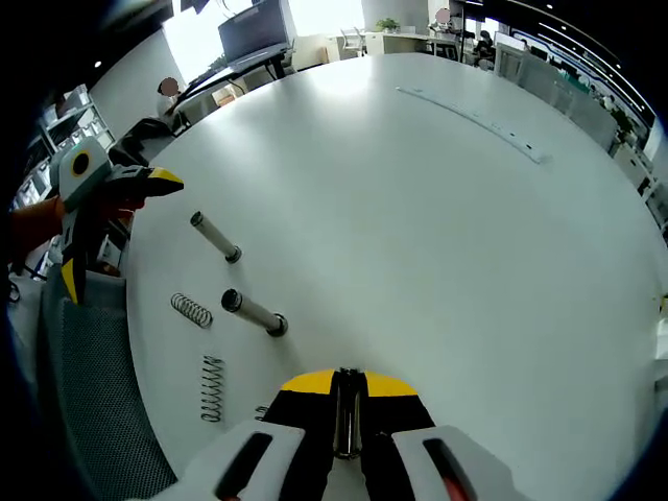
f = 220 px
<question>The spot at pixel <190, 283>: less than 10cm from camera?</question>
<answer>No</answer>
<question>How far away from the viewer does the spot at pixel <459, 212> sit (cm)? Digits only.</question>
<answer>17.3</answer>
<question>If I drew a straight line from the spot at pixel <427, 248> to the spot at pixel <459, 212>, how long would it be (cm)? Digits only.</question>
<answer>5.3</answer>
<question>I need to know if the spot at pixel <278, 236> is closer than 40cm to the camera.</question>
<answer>Yes</answer>
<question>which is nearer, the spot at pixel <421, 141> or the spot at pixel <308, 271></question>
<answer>spot at pixel <308, 271></answer>
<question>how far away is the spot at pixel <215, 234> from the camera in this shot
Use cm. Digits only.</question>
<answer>15.1</answer>
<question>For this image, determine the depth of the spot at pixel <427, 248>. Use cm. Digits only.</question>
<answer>16.1</answer>
